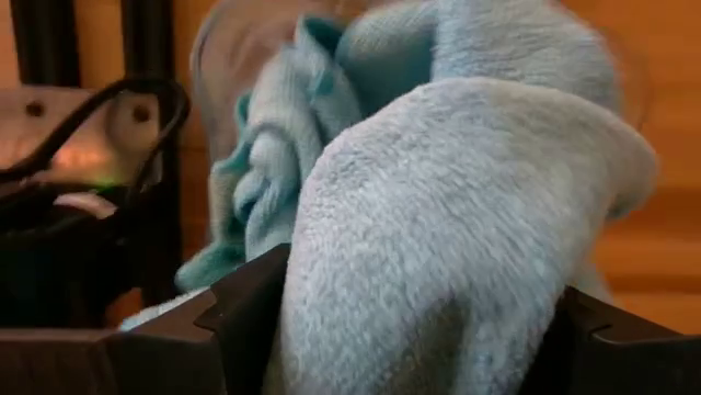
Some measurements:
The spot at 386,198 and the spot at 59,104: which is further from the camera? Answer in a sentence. That would be the spot at 59,104.
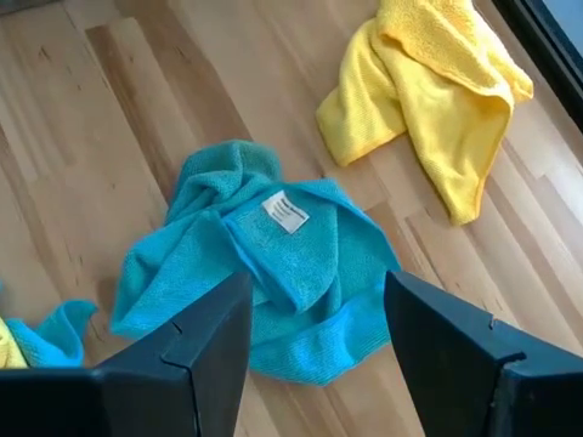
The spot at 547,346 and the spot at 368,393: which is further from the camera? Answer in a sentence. That would be the spot at 368,393.
